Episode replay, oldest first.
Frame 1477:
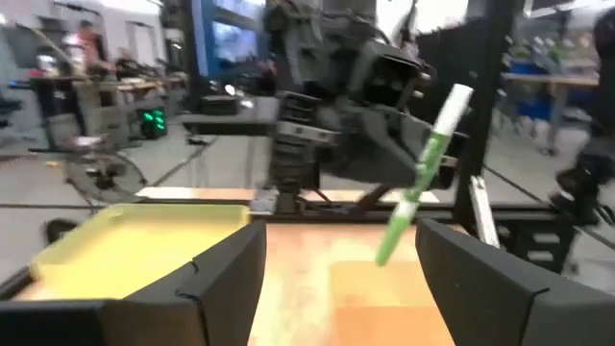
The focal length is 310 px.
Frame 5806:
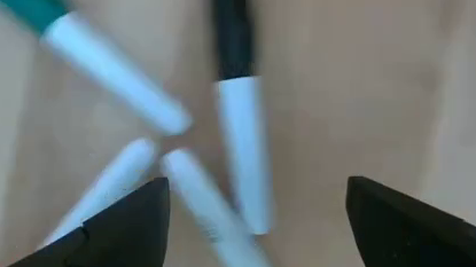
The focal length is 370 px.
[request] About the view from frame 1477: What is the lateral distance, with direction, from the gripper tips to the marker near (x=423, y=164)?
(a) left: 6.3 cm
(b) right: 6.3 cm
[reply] b
